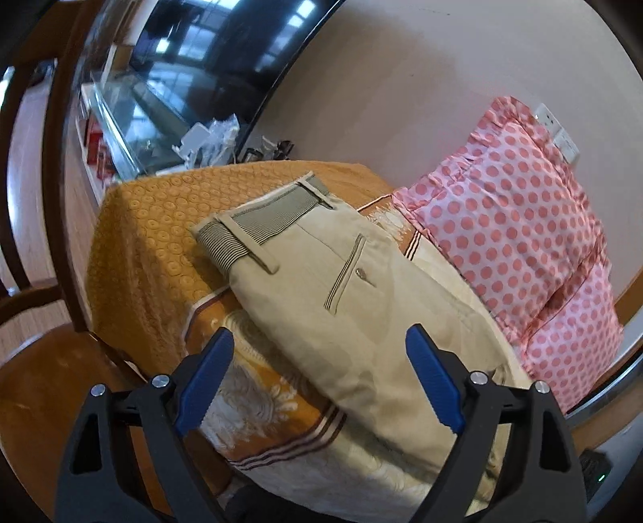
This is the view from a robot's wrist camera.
Is pixel <313, 248> at a shallower depth than pixel <351, 368>? Answer in JSON.
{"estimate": false}
Is pixel <125, 379> at a shallower depth than pixel <217, 272>? Answer in JSON.
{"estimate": false}
Is pixel <461, 328> at a shallower depth than pixel <372, 98>? Answer in JSON.
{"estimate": true}
